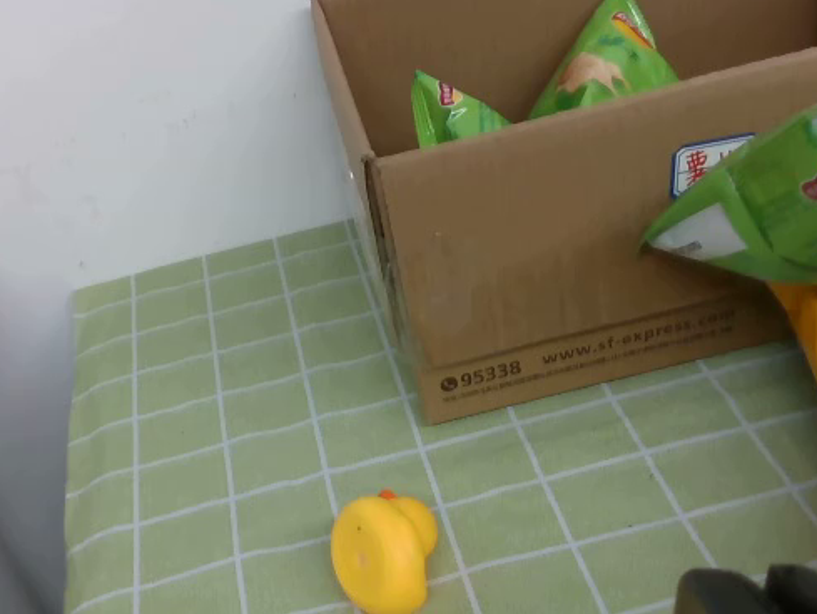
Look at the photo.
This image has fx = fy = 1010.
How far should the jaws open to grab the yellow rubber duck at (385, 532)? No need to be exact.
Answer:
Roughly 42 millimetres
